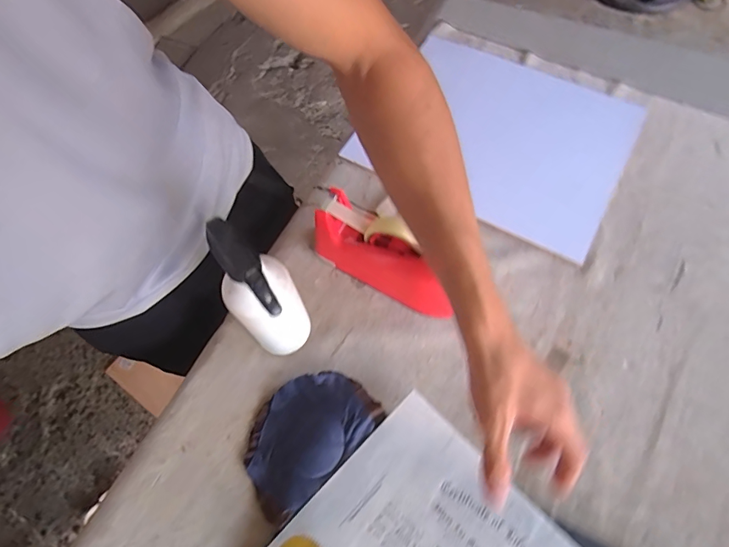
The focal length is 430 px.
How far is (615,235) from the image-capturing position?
1.935 ft

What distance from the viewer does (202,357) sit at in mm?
544

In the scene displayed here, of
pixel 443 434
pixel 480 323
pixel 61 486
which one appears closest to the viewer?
pixel 480 323

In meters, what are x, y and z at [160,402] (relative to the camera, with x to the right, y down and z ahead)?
(-0.586, 0.369, 1.233)

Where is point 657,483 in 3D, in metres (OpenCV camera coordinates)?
(0.314, 0.225, 0.461)

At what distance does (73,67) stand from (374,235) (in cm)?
34.6

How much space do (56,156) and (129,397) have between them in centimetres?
121.3

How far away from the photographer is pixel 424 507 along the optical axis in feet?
1.453

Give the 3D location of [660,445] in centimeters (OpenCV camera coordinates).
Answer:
(32.9, 19.2, 47.9)

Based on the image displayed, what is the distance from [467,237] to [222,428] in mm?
372

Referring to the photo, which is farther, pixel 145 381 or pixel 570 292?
pixel 145 381

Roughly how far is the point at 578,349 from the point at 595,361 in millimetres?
26

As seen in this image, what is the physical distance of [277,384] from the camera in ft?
1.709

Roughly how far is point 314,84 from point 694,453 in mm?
1816

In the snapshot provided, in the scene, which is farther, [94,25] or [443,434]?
[443,434]

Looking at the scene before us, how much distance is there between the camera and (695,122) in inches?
25.65

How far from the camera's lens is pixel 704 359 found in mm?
511

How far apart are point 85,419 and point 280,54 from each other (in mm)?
1664

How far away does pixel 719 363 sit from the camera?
1.668 feet

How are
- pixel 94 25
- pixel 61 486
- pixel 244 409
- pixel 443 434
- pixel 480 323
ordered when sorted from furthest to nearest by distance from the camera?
pixel 61 486 → pixel 244 409 → pixel 443 434 → pixel 480 323 → pixel 94 25

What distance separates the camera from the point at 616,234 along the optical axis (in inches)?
23.21

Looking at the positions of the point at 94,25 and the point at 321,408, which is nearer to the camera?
the point at 94,25

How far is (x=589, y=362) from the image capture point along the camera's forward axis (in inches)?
20.44
